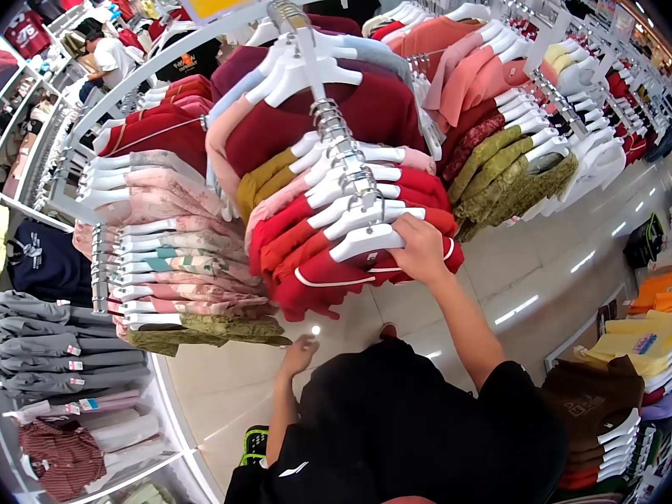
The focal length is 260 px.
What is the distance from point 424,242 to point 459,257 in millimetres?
133

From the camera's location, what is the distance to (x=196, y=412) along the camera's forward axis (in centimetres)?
164.3

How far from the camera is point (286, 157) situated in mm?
502

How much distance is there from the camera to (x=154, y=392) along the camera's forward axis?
1478 millimetres

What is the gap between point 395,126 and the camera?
0.52 metres

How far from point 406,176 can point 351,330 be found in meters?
1.20

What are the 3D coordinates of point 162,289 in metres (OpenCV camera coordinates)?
(-0.392, 0.084, 0.489)

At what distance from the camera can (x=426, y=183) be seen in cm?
54.1

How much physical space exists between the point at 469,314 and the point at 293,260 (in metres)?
0.34

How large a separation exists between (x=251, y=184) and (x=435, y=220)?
391mm

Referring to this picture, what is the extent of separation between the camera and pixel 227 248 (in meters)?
0.64

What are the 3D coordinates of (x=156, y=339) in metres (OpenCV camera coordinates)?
(-0.534, 0.258, 0.608)

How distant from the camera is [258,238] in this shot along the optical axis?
507 millimetres

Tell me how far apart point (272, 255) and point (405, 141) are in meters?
0.40

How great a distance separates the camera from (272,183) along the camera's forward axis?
1.747 feet

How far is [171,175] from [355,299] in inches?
47.68

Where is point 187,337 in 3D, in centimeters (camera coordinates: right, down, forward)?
(-51.3, 29.5, 76.3)

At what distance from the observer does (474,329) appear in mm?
394
